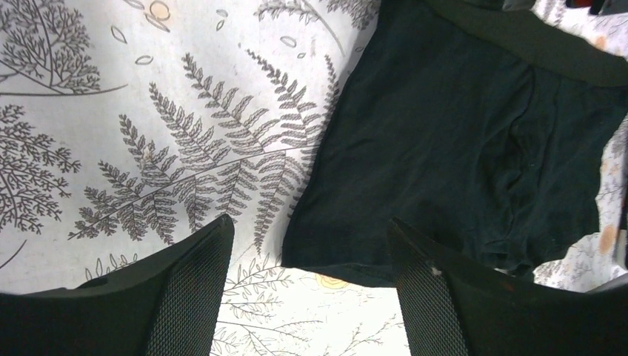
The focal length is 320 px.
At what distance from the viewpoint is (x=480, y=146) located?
0.239 meters

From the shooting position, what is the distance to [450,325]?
8.1 centimetres

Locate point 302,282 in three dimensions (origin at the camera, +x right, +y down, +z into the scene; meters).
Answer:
(-0.008, 0.059, 0.187)

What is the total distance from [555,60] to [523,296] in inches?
11.57

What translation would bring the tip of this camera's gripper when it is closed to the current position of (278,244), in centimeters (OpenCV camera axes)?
(-1.8, 1.6, 2.6)

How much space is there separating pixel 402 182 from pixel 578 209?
0.249 m

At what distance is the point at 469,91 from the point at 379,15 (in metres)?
0.091

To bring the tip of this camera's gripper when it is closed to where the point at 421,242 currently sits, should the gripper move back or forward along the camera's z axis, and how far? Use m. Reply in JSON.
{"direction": "back", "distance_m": 0.039}

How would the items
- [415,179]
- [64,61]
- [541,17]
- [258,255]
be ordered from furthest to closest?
[541,17], [415,179], [258,255], [64,61]

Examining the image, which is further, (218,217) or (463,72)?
(463,72)

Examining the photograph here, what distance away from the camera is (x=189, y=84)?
14.1cm

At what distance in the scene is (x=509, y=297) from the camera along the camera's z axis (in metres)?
0.059

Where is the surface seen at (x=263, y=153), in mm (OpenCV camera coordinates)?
(-27, -15, 163)

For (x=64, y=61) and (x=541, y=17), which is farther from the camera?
(x=541, y=17)

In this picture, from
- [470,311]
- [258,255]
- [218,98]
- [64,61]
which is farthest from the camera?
[258,255]

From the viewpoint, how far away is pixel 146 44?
0.131m

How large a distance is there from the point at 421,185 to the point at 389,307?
0.090 meters

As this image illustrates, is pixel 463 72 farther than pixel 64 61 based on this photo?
Yes

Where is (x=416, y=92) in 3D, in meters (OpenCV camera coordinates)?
(0.064, -0.057, 0.202)

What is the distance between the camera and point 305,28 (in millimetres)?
163

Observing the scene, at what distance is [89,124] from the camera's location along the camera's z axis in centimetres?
12.6

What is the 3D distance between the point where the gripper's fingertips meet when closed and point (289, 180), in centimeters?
3.2

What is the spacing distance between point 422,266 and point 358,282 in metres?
0.113

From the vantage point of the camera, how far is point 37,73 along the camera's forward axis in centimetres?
11.6

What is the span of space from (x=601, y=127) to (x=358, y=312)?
0.309 metres

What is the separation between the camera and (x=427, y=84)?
20.5cm

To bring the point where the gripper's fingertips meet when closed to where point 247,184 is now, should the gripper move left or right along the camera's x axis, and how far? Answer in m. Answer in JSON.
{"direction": "left", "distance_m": 0.032}
